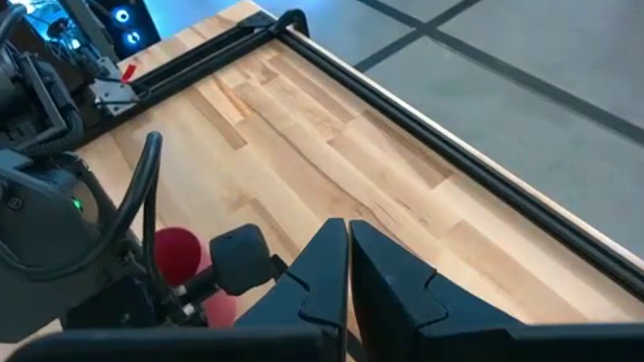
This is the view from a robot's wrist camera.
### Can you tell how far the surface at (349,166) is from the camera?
Maybe 0.59 meters.

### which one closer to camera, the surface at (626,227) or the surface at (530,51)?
the surface at (626,227)

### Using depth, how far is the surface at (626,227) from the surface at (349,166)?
It comes to 1.29 meters.

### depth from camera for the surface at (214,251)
About 0.29 meters.

